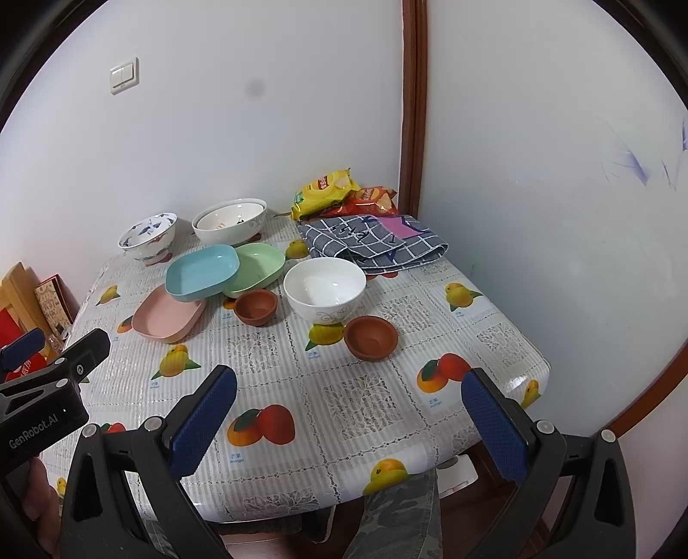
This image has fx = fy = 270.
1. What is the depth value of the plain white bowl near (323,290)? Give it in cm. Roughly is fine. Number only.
45
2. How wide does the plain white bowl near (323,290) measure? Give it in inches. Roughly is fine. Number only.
5
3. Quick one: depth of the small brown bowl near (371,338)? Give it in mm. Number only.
374
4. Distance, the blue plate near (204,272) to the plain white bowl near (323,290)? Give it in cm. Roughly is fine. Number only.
23
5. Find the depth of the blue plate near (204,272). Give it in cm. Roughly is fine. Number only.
45
